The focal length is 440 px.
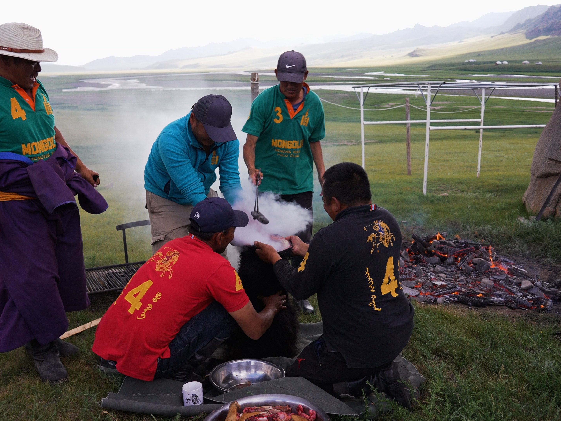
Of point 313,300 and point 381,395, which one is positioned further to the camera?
point 313,300

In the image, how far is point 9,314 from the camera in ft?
11.1

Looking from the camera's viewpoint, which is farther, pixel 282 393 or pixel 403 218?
pixel 403 218

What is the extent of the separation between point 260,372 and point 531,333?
2.56 m

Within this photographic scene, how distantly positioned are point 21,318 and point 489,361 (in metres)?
3.69

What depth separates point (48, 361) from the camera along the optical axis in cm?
359

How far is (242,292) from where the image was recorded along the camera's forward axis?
10.3 ft

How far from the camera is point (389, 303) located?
299 cm

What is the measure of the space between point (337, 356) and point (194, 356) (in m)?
1.17

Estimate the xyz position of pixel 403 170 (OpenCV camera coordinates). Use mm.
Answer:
(4250, -1401, 15257)

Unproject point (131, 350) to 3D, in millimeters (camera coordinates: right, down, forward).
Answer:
(-1042, 978, 3135)

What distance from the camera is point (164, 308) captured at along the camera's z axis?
310cm

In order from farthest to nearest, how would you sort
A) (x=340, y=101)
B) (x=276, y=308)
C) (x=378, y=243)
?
(x=340, y=101), (x=276, y=308), (x=378, y=243)

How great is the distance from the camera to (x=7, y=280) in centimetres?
334

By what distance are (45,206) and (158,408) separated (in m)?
1.65

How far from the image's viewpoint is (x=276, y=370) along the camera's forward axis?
11.6 feet

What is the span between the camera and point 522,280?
5.48 metres

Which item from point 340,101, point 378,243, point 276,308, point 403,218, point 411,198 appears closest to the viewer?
point 378,243

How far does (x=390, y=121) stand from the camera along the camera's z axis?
352 inches

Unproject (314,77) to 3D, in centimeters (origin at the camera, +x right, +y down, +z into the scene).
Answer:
(442, -1734, 5794)

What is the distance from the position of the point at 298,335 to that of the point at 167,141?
2.04 m

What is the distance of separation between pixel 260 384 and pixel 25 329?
6.04ft

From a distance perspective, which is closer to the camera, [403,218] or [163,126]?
[403,218]
